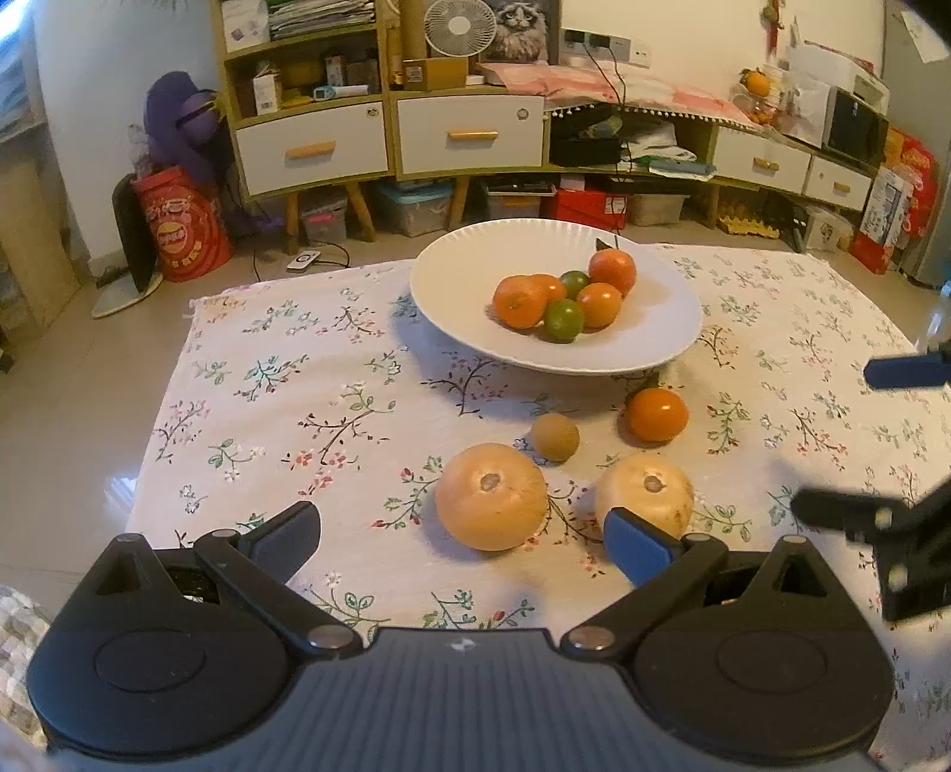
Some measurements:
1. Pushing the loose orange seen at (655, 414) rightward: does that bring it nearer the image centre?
no
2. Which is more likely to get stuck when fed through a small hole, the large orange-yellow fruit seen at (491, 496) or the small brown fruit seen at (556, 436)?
the large orange-yellow fruit
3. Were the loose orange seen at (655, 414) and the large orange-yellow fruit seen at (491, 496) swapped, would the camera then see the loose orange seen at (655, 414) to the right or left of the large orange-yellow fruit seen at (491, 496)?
left
